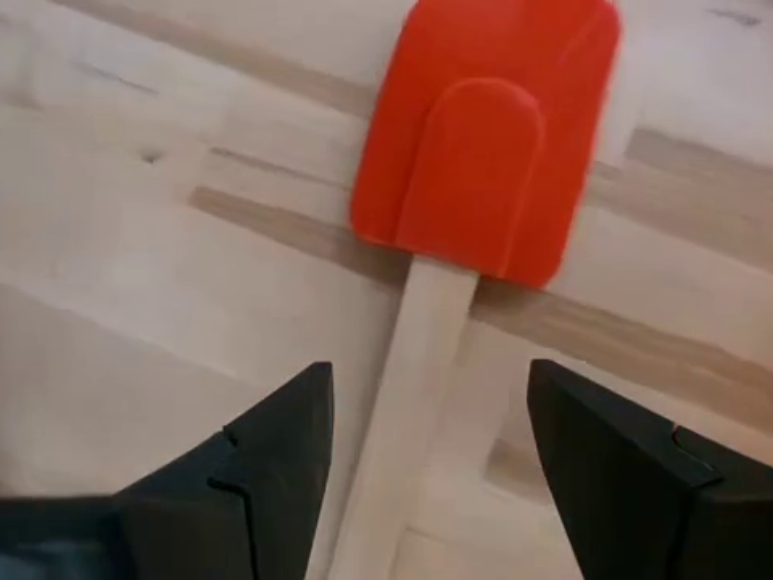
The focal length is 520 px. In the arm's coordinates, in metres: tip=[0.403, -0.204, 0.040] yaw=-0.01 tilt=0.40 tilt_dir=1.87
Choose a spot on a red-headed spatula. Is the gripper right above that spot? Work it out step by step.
Red-headed spatula: at (485, 137)
Spot straight below the gripper: (446, 355)
Error right in the image ≈ 0.010 m
Error up in the image ≈ 0.061 m
Image right, in the arm's axes = (cos(yaw), sin(yaw)) = (cos(-0.01), sin(-0.01)) = (1.000, -0.010)
Image up, in the arm's axes = (-sin(yaw), cos(yaw)) = (0.010, 1.000)
Move = error right · image right + error up · image up = 0.010 · (1.000, -0.010) + 0.061 · (0.010, 1.000) = (0.011, 0.061) m
Target = tip + move = (0.403, -0.204) + (0.011, 0.061) = (0.414, -0.143) m
Length of the move = √(0.011² + 0.061²) = 0.062 m
Lined up (within 0.02 m)? 0.062 ≥ 0.02, so no
